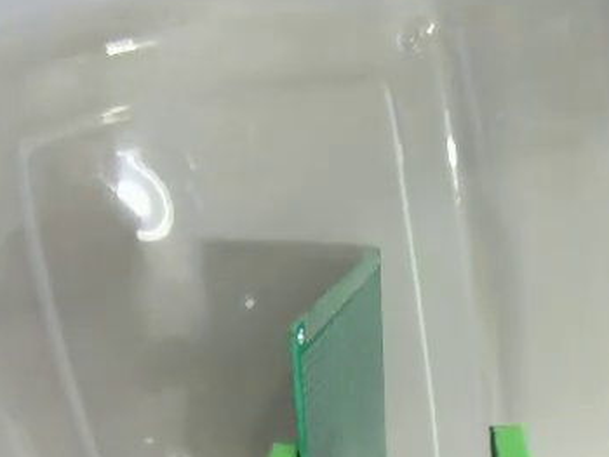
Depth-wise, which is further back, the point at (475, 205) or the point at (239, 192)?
The point at (475, 205)

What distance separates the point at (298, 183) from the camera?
19.0 cm

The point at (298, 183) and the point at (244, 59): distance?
4.0 cm

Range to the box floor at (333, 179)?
19.4 cm

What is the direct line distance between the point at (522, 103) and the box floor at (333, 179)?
6.7 cm

